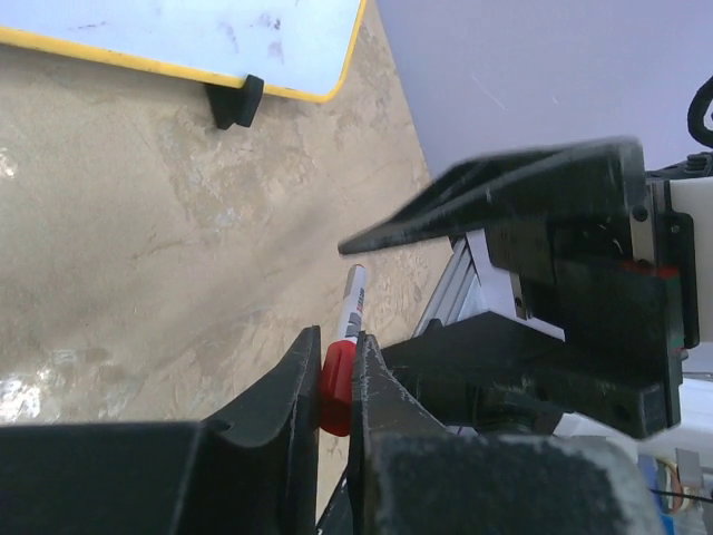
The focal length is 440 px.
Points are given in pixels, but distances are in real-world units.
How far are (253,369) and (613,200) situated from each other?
0.230m

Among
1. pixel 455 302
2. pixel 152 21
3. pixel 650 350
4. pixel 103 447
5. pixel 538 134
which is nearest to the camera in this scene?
pixel 103 447

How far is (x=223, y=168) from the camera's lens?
0.284 meters

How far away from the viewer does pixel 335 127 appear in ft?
1.342

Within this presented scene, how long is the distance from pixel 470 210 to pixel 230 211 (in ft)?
0.567

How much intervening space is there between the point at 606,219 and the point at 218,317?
215mm

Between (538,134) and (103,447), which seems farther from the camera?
(538,134)

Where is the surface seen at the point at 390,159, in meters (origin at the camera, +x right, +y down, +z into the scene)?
(0.031, -0.129, 0.504)

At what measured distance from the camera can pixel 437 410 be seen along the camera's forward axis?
0.437 m

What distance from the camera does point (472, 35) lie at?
53.4 centimetres

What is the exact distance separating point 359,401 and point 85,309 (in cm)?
17.2

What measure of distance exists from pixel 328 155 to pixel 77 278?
242mm

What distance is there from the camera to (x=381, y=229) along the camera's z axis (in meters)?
0.196

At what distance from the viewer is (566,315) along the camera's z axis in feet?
0.625

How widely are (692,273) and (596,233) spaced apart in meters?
0.039

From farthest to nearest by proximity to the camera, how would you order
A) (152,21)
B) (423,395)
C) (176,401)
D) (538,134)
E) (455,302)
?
(455,302), (538,134), (423,395), (176,401), (152,21)

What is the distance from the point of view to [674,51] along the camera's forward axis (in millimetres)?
467

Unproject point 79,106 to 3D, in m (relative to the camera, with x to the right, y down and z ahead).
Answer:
(-0.139, -0.080, 0.210)

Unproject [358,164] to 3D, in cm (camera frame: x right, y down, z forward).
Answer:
(-0.5, -10.7, 43.7)

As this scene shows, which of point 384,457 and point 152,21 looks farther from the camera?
point 152,21

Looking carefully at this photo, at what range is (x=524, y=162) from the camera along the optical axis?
0.177 m

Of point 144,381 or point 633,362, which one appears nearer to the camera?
point 633,362

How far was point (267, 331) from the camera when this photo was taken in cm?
30.3
